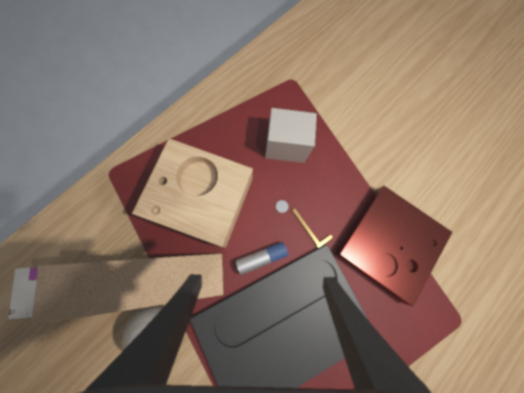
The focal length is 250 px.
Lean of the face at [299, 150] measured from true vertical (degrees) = 0
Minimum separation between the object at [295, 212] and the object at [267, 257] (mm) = 39
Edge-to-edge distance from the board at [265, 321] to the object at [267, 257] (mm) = 11
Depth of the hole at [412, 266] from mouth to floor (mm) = 9
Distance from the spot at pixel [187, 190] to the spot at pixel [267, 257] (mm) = 140
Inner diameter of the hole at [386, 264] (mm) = 31
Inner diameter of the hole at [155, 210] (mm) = 11
